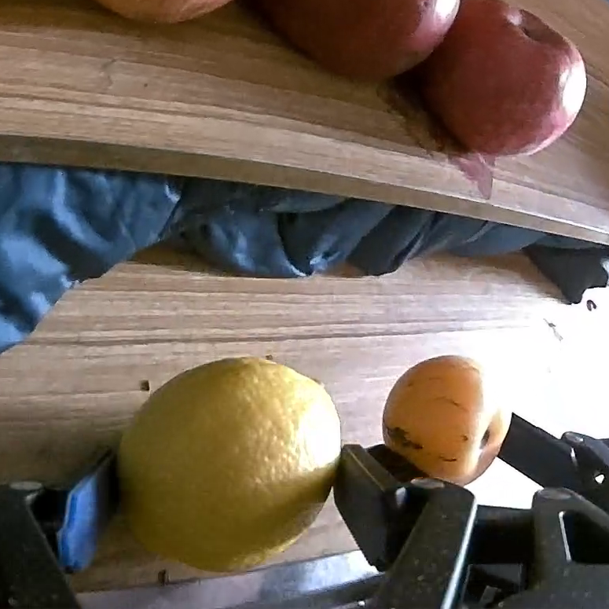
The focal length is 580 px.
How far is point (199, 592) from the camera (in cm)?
15.4
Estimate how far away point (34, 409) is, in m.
0.17
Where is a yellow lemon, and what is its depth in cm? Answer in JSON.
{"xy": [230, 465], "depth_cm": 12.1}
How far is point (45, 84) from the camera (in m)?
0.13
